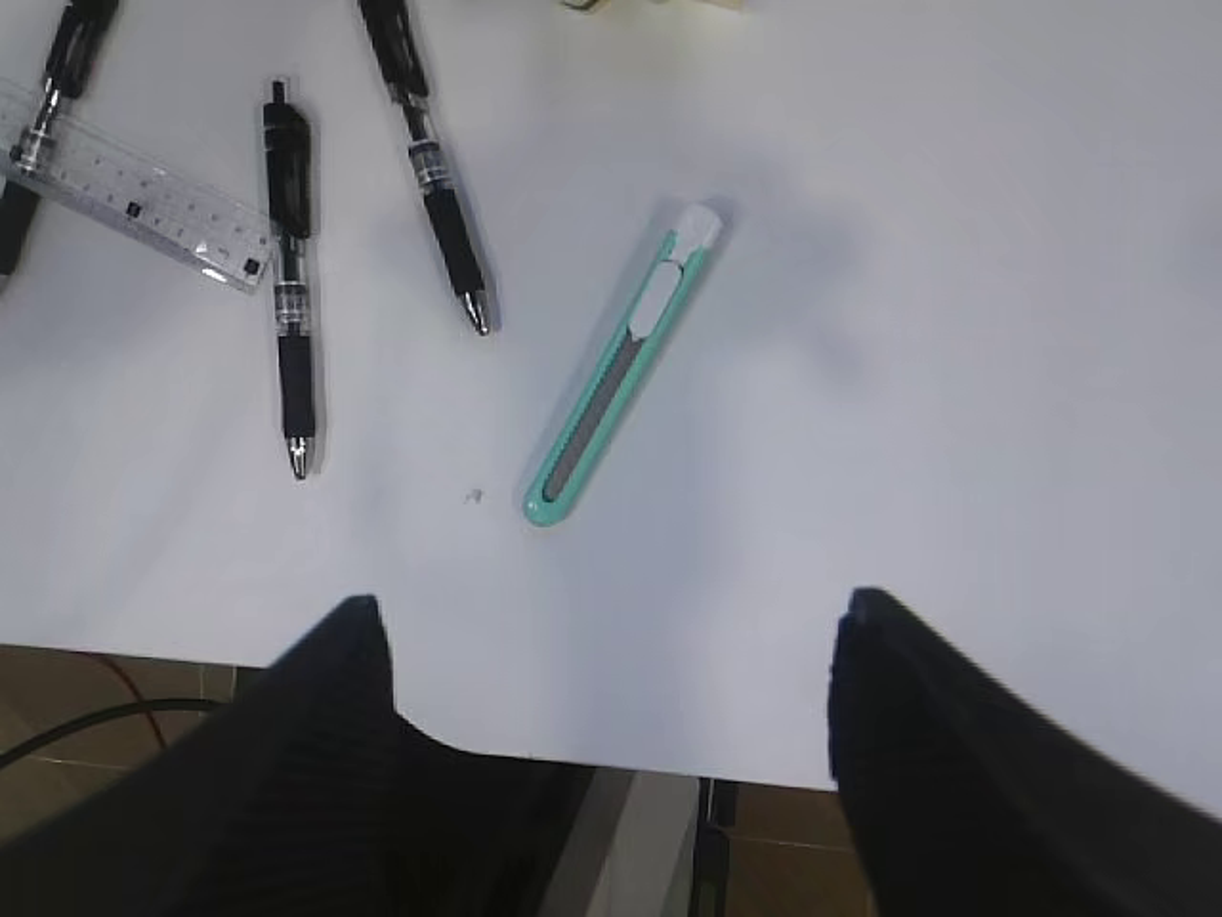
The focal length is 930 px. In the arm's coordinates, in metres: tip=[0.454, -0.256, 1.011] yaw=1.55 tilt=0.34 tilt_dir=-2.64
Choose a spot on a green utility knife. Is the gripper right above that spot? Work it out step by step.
Green utility knife: pixel (631, 354)
Spot straight below the gripper: (700, 415)
Gap right in the image: about -0.024 m
Gap up in the image: about 0.022 m
Image right, in the arm's axes = (cos(yaw), sin(yaw)) = (cos(1.55), sin(1.55)) = (0.021, 1.000)
Image up, in the arm's axes = (-sin(yaw), cos(yaw)) = (-1.000, 0.021)
Move = gap right * image right + gap up * image up = -0.024 * (0.021, 1.000) + 0.022 * (-1.000, 0.021) = (-0.023, -0.024) m
New position = tip + move = (0.454, -0.256) + (-0.023, -0.024) = (0.431, -0.280) m
Length of the move = sqrt((-0.023)^2 + (-0.024)^2) = 0.033 m
Lined up (within 0.02 m)? 0.033 >= 0.02, so no
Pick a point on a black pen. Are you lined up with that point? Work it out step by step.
Black pen: pixel (434, 186)
Spot straight below the gripper: (700, 415)
Gap right in the image: about -0.098 m
Gap up in the image: about 0.082 m
Image right, in the arm's axes = (cos(yaw), sin(yaw)) = (cos(1.55), sin(1.55)) = (0.021, 1.000)
Image up, in the arm's axes = (-sin(yaw), cos(yaw)) = (-1.000, 0.021)
Move = gap right * image right + gap up * image up = -0.098 * (0.021, 1.000) + 0.082 * (-1.000, 0.021) = (-0.084, -0.096) m
New position = tip + move = (0.454, -0.256) + (-0.084, -0.096) = (0.370, -0.352) m
Length of the move = sqrt((-0.084)^2 + (-0.096)^2) = 0.128 m
Lined up (within 0.02 m)? 0.128 >= 0.02, so no
